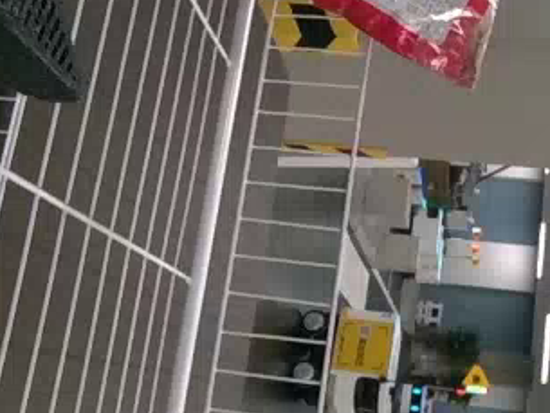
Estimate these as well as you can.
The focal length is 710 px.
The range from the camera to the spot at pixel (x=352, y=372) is 4625 mm.
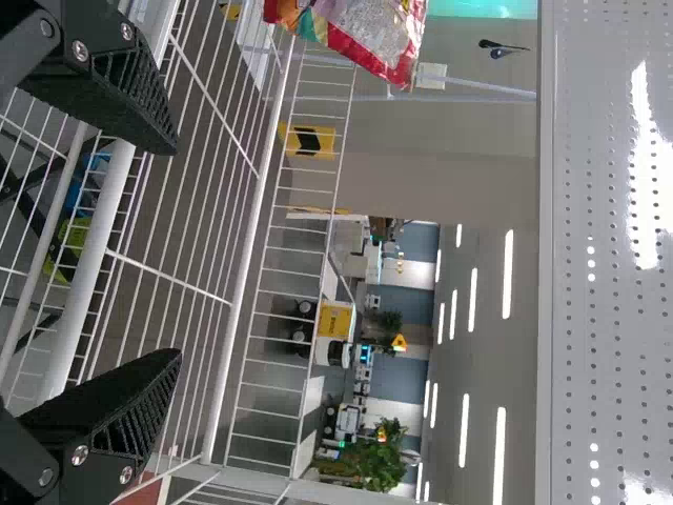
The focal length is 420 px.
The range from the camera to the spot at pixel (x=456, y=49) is 1747 mm.
